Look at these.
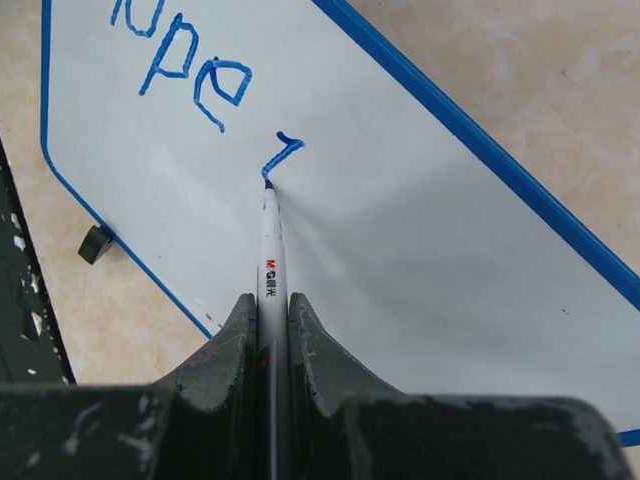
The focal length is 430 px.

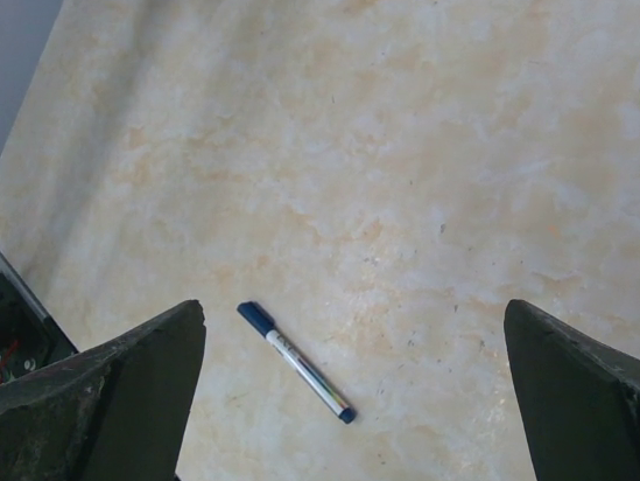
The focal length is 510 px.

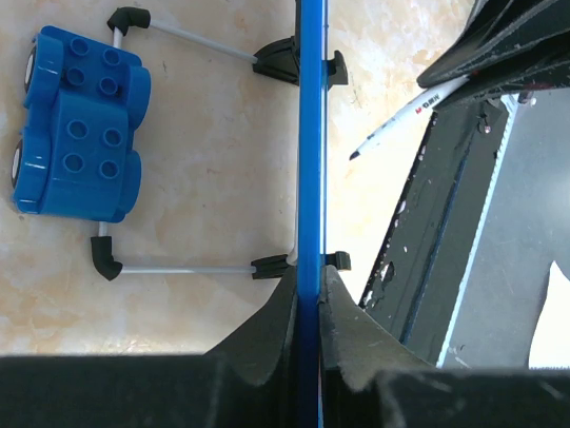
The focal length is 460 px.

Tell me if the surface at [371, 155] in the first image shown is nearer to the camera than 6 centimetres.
no
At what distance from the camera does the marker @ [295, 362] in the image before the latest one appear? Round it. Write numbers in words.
forty centimetres
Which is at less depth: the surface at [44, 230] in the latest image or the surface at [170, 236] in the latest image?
the surface at [44, 230] in the latest image
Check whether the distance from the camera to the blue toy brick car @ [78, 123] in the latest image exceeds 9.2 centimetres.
yes
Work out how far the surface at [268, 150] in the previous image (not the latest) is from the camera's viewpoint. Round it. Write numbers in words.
forty-seven centimetres
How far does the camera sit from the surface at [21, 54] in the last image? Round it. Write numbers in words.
twenty-four centimetres
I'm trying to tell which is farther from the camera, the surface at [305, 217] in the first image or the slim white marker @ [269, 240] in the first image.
the surface at [305, 217] in the first image
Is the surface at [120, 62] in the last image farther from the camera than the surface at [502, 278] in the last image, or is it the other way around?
the surface at [502, 278] in the last image
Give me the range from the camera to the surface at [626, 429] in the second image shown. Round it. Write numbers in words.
eight centimetres
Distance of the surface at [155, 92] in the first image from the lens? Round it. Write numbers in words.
nineteen centimetres
